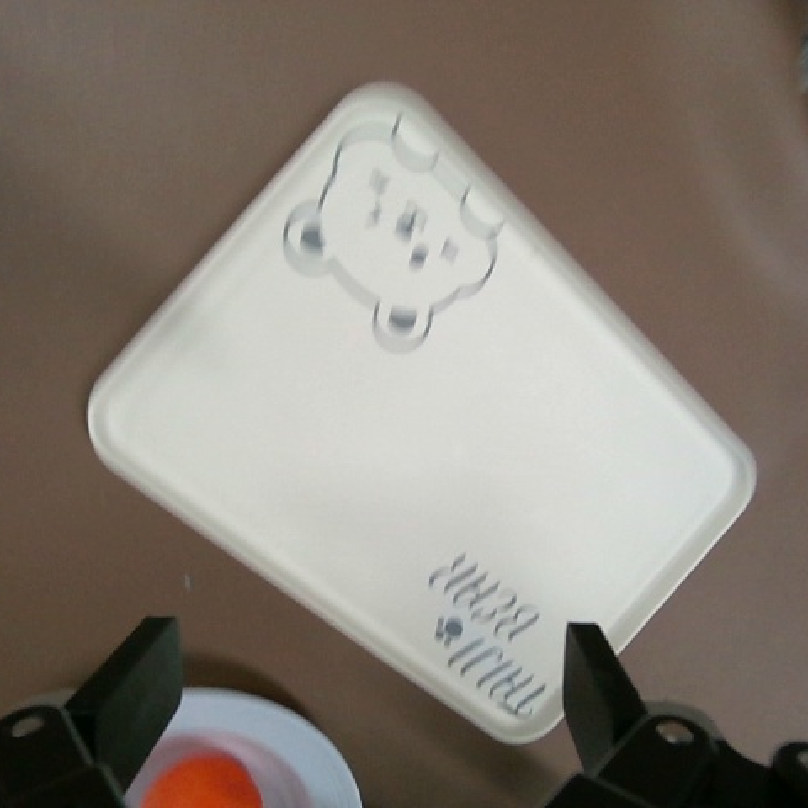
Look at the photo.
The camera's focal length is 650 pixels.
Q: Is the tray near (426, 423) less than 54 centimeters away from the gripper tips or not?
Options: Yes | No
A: Yes
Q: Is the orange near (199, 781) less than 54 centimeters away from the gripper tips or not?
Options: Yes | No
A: Yes
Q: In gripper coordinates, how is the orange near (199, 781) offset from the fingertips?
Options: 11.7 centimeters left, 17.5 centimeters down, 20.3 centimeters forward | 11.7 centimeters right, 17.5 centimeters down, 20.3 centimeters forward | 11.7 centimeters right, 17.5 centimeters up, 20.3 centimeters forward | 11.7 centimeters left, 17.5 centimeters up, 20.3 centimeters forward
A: 11.7 centimeters left, 17.5 centimeters down, 20.3 centimeters forward
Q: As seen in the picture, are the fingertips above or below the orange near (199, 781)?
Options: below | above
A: above
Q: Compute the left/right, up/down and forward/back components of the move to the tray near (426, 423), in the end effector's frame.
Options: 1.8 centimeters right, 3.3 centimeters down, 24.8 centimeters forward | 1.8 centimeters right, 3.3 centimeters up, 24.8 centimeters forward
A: 1.8 centimeters right, 3.3 centimeters up, 24.8 centimeters forward
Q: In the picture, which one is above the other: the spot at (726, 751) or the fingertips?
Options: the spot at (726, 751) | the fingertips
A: the fingertips
